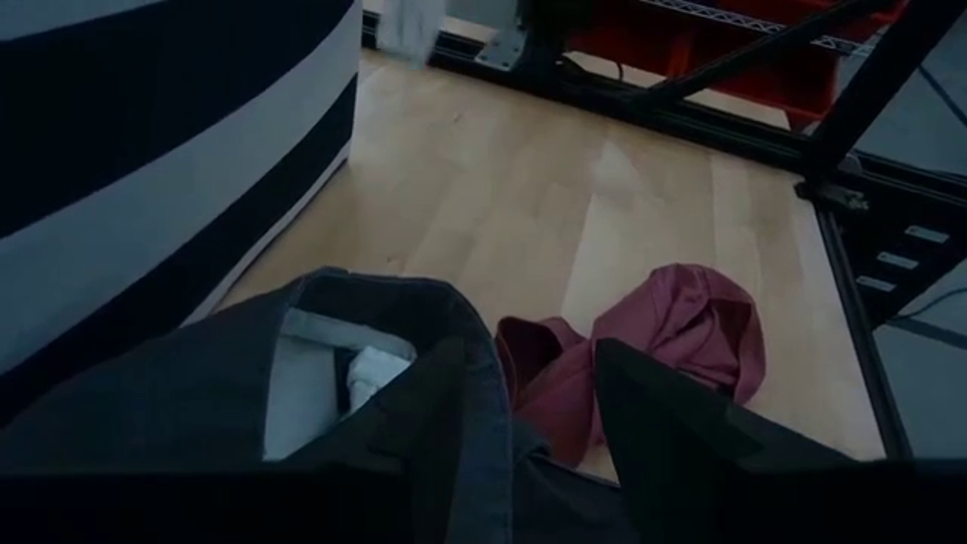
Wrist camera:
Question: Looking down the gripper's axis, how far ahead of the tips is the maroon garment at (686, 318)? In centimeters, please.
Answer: 21.3

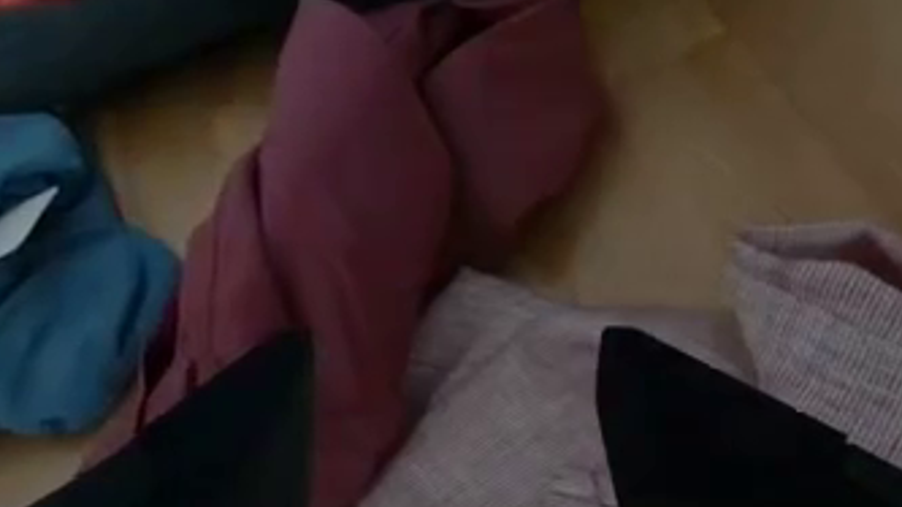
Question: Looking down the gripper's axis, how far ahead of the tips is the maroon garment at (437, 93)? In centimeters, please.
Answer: 16.2

